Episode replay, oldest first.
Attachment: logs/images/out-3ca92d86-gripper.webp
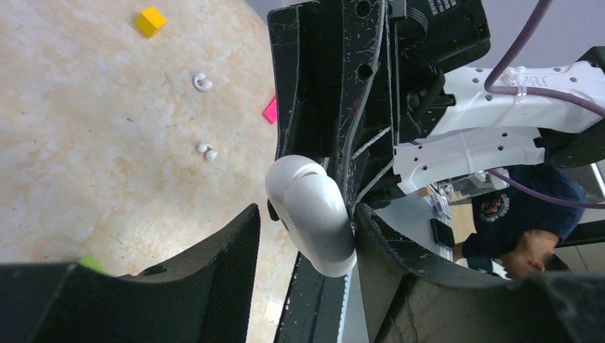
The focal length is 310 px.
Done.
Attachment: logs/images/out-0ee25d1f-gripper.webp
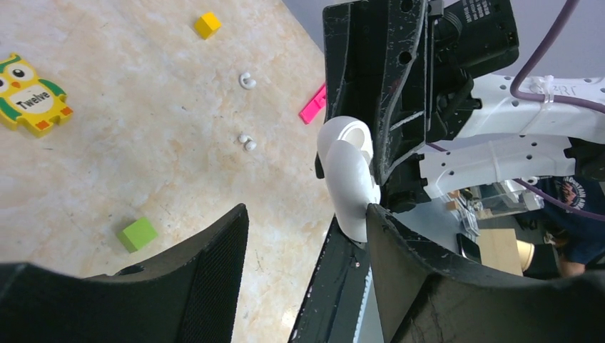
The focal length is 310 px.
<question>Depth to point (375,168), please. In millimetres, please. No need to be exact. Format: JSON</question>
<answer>{"result_mm": 174}</answer>
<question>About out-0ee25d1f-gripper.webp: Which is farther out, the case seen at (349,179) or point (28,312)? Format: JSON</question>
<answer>{"result": "case seen at (349,179)"}</answer>
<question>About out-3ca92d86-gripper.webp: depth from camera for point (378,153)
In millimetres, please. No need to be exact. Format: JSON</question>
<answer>{"result_mm": 197}</answer>
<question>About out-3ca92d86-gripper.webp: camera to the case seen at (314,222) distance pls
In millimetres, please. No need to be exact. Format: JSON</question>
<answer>{"result_mm": 120}</answer>
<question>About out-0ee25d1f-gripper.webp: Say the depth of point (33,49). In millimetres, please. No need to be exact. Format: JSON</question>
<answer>{"result_mm": 312}</answer>
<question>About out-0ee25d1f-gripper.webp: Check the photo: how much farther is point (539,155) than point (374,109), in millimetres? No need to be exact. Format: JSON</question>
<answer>{"result_mm": 215}</answer>
